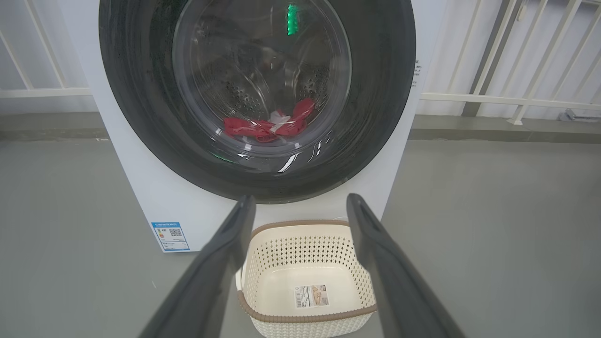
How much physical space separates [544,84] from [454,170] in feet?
2.99

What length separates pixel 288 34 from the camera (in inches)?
16.33

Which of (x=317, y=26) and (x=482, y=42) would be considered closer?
(x=317, y=26)

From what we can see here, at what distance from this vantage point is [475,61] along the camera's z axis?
1294 millimetres

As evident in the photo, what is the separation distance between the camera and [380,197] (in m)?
0.58

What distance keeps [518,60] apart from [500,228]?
104.8cm

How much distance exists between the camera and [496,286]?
1.899 ft

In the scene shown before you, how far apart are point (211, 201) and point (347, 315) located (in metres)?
0.37

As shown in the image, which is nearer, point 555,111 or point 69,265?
point 69,265

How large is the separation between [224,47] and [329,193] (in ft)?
1.26

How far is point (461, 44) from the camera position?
124.8 centimetres

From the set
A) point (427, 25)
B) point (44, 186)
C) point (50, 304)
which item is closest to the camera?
point (427, 25)

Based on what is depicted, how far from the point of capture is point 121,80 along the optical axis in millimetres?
342

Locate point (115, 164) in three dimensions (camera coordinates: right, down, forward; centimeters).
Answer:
(-77.2, 0.3, 93.8)

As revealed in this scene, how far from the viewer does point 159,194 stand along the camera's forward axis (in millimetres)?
512

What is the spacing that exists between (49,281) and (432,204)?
1188 mm

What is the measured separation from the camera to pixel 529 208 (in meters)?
0.83

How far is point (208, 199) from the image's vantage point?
20.99 inches

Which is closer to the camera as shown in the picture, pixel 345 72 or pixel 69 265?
pixel 345 72

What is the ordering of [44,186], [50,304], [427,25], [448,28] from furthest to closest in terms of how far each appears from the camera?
1. [448,28]
2. [44,186]
3. [50,304]
4. [427,25]

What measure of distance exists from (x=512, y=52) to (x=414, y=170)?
0.94m

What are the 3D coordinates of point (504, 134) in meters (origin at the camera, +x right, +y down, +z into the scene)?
(1.178, -0.167, 1.283)

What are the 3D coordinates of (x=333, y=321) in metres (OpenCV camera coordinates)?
(0.057, 0.270, 0.387)
